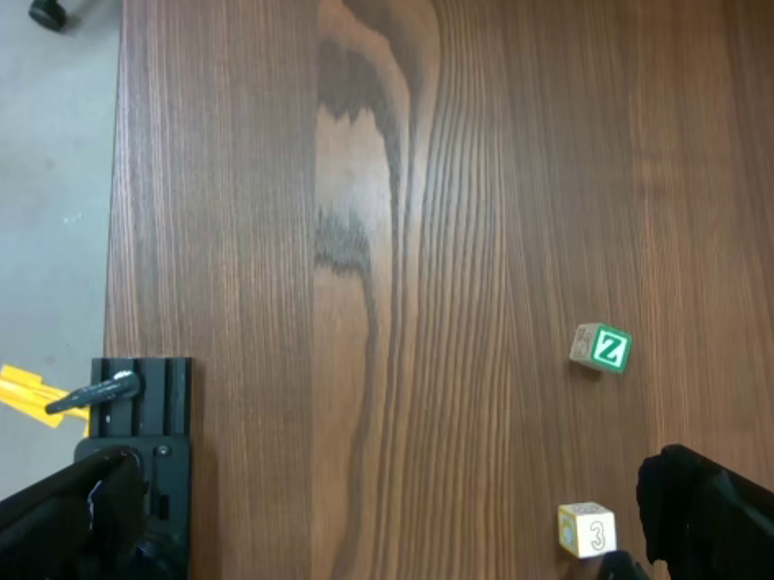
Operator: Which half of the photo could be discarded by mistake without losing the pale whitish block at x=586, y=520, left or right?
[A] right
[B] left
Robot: B
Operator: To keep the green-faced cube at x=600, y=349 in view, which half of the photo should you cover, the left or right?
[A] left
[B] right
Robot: A
